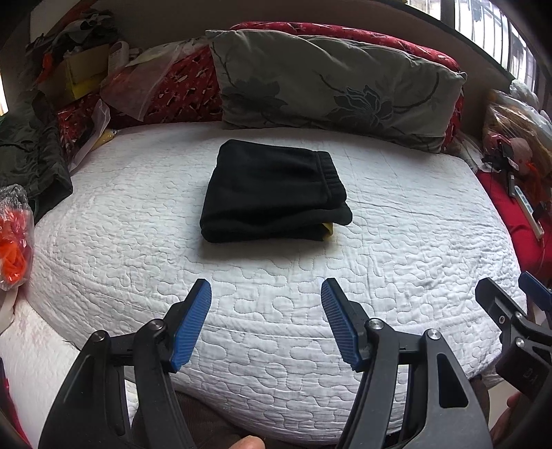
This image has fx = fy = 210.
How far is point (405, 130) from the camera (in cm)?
41.9
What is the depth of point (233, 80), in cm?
40.6
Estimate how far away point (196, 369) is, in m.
0.179
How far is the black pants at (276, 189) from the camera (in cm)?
25.8
